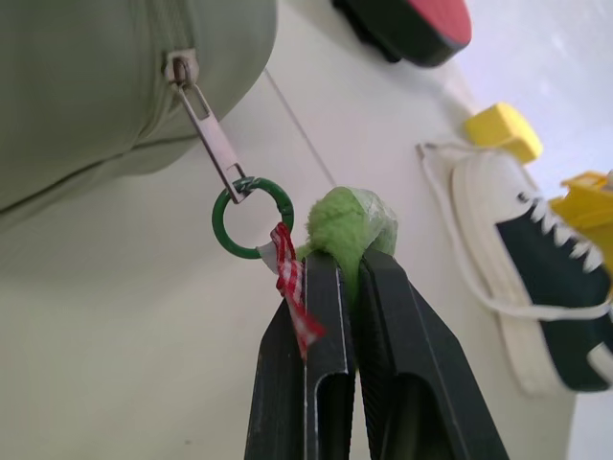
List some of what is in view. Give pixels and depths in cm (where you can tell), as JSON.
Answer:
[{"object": "green ring", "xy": [251, 218]}, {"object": "red-checked ribbon", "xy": [292, 288], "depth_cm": 7.1}, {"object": "green plush keychain", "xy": [350, 225], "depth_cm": 8.6}]

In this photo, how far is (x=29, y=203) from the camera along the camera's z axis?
0.148 meters

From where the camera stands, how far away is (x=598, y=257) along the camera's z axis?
344 mm

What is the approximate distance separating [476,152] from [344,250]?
360 millimetres

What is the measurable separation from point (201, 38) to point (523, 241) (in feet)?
1.116

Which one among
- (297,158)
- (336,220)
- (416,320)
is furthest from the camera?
(297,158)

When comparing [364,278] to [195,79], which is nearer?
[364,278]

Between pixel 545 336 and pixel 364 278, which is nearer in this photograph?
pixel 364 278

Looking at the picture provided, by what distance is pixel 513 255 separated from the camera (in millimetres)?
352

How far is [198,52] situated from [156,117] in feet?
0.078

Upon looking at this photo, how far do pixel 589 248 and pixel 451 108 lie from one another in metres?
0.269

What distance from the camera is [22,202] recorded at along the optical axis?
0.147 m

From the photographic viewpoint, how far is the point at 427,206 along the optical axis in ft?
1.272

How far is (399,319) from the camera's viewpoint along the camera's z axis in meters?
0.065

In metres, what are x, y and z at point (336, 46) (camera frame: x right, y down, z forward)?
(0.036, -0.190, 0.389)

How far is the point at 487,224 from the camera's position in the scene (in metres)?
0.365

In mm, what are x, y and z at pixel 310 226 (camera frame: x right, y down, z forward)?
(2, -1, 92)

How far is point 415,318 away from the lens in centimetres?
6.6
